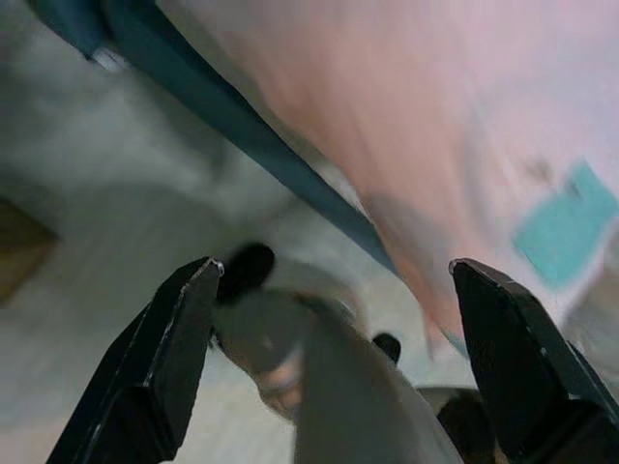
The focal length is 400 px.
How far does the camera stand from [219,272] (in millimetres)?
114

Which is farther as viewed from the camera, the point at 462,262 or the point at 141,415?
the point at 462,262

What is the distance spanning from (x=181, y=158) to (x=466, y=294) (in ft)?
2.002

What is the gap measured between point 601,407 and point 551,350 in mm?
11

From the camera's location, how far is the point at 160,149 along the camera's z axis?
0.634 meters

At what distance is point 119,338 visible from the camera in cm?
7.5

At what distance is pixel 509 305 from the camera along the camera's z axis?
84 millimetres

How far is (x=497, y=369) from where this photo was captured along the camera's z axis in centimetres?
8.7

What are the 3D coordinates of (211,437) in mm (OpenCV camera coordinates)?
(-171, 354, 668)

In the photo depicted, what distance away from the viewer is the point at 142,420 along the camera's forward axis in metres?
0.071

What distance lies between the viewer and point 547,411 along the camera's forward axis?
0.070m

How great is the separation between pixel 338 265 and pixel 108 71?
489 millimetres

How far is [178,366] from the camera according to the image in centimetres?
8.0

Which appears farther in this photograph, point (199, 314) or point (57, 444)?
point (199, 314)

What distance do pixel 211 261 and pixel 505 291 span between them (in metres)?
0.074

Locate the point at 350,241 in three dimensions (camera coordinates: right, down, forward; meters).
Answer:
(0.071, 0.019, 0.715)

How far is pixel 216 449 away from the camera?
2.226ft

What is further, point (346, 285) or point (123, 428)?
point (346, 285)

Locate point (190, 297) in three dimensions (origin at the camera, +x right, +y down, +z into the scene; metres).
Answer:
(-0.027, 0.015, 0.087)

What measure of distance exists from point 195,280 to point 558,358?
7.7 centimetres

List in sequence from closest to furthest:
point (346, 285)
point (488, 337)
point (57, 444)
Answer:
1. point (57, 444)
2. point (488, 337)
3. point (346, 285)

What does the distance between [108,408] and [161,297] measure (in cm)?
2.5

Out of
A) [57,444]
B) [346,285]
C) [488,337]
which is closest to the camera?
[57,444]
